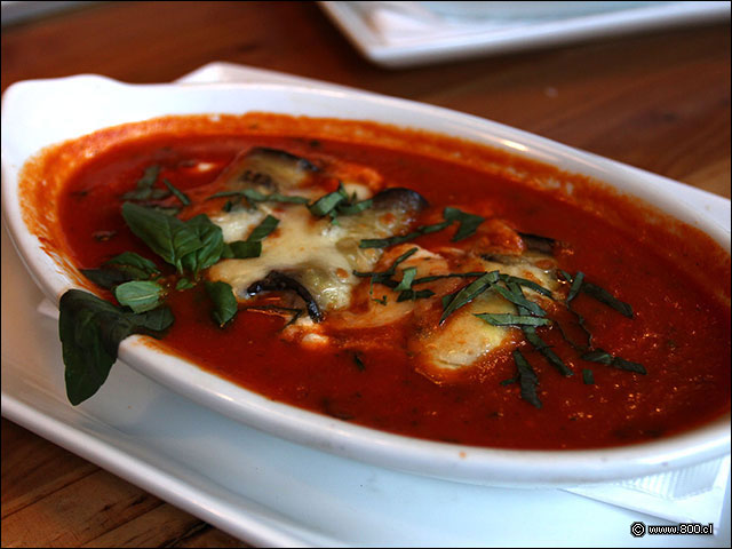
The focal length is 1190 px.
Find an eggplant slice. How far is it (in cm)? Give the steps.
Position in the image: (267, 170)
Edges: (221, 174), (318, 168)
Size in the image = √((318 - 221)² + (174 - 168)²) = 97 px
True size ≈ 3.2 cm
Depth = focal length × true size / size in the image = 1190 × 3.2 / 97 = 39.3 cm
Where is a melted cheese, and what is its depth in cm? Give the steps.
Position in the image: (293, 255)
Edges: (224, 239), (367, 267)
Size in the image = √((367 - 224)² + (267 - 239)²) = 146 px
True size ≈ 4.4 cm
Depth = focal length × true size / size in the image = 1190 × 4.4 / 146 = 35.9 cm
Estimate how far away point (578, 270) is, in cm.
36.7
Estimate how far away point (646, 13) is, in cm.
51.1
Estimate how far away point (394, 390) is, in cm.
32.5
